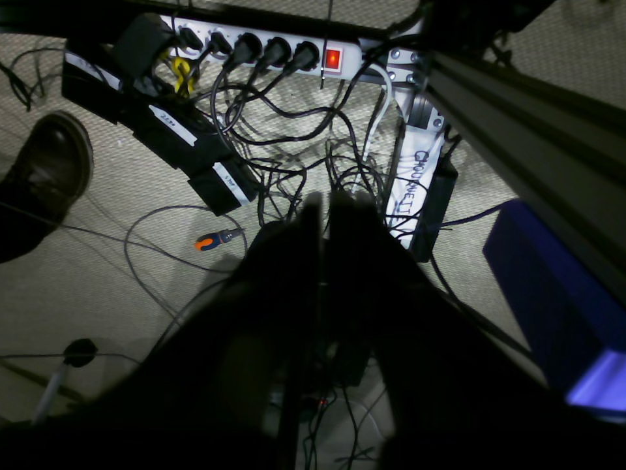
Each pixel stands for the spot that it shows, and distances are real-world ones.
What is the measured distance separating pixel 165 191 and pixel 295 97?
13.95 inches

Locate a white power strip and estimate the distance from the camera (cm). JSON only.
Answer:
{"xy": [297, 40], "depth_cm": 53.7}

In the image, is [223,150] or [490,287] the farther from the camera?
[490,287]

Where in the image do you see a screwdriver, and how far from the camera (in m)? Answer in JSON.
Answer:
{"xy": [214, 239], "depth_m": 0.845}

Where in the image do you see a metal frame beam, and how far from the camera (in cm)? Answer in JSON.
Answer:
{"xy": [598, 188], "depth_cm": 17.3}

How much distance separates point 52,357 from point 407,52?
1.296 m

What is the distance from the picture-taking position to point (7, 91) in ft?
2.390

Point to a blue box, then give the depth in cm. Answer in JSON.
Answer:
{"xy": [573, 314], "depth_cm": 15.3}

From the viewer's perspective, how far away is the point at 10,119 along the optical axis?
0.758m

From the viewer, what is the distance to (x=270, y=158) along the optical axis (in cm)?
74.1

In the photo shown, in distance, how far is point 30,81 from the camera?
712mm

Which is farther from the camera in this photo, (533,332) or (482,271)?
(482,271)

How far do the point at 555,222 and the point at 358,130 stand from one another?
0.534 meters

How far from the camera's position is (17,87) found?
721 mm

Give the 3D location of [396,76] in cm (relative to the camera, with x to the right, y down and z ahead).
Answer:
(13.5, -25.3, 56.0)

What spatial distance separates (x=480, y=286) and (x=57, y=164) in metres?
1.011

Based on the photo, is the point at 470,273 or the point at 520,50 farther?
the point at 470,273

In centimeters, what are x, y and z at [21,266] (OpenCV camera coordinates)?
(-74.2, 7.9, 95.2)

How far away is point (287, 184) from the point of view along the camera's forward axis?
76.2 centimetres

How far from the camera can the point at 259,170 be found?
0.742m

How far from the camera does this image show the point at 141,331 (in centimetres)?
102.6
